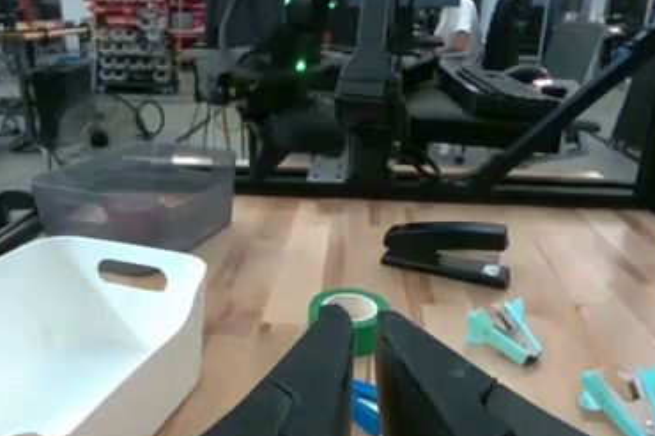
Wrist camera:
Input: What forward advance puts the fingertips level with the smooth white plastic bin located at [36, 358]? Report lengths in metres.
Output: About 0.238 metres.
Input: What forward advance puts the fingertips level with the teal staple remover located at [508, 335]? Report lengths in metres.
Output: About 0.302 metres.
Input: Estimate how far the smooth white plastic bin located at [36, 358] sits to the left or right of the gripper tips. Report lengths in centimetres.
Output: 19.8 centimetres to the left.
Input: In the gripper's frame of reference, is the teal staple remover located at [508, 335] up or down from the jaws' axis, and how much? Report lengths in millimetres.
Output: 174 millimetres down.
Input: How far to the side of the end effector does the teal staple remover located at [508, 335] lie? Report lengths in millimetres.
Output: 145 millimetres to the right.
